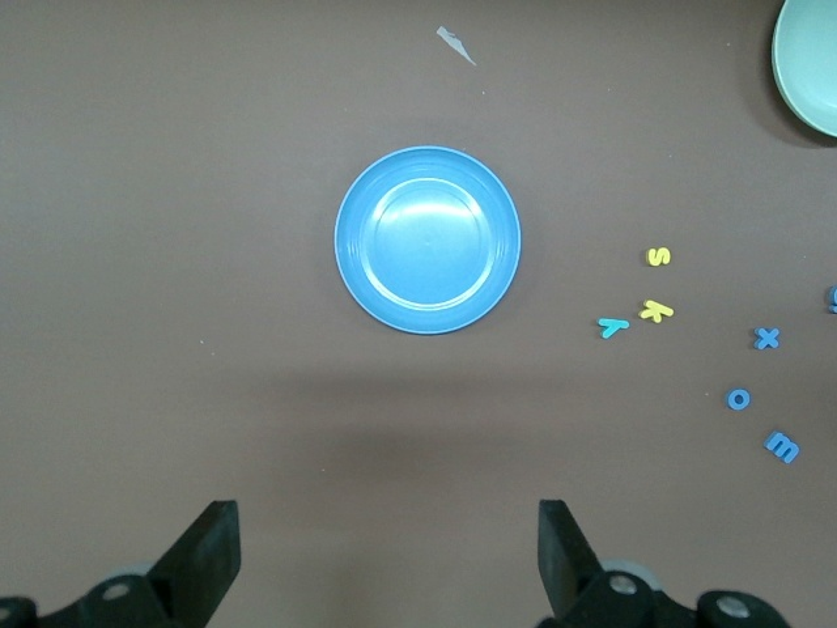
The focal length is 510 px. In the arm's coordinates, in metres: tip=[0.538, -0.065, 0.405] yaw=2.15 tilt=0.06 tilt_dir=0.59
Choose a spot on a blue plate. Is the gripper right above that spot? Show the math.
Blue plate: pixel (428, 225)
Where the gripper would land: (413, 325)
Error right in the image ~ 0.018 m
Error up in the image ~ 0.108 m
Image right, in the arm's axes = (cos(yaw), sin(yaw)) = (cos(2.15), sin(2.15)) = (-0.547, 0.837)
Image up, in the arm's axes = (-sin(yaw), cos(yaw)) = (-0.837, -0.547)
Move = error right * image right + error up * image up = 0.018 * (-0.547, 0.837) + 0.108 * (-0.837, -0.547) = (-0.100, -0.044) m
New position = tip + move = (0.538, -0.065) + (-0.100, -0.044) = (0.438, -0.109) m
Distance to move = sqrt((-0.100)**2 + (-0.044)**2) = 0.109 m
Lined up (within 0.02 m)? 0.109 >= 0.02, so no
